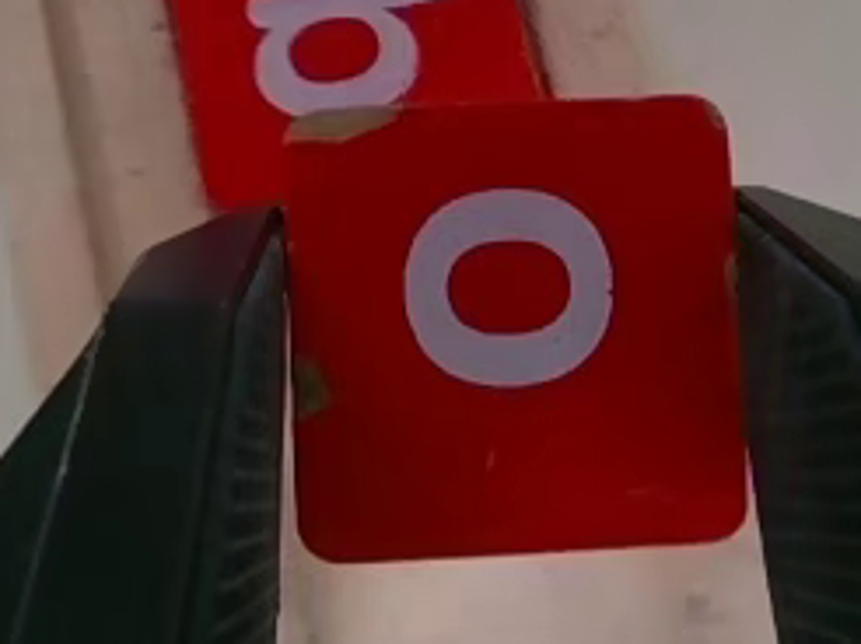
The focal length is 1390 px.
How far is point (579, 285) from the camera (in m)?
0.095
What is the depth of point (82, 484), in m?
0.067
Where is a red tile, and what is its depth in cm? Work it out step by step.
Position in the image: (509, 271)
Edges: (504, 108), (524, 552)
Apparent span = √((524 − 504)² + (552 − 108)²) = 444 px
Real span ≈ 3.1 cm
Depth = focal length × real span / apparent span = 1390 × 3.1 / 444 = 9.7 cm
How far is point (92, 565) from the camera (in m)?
0.063
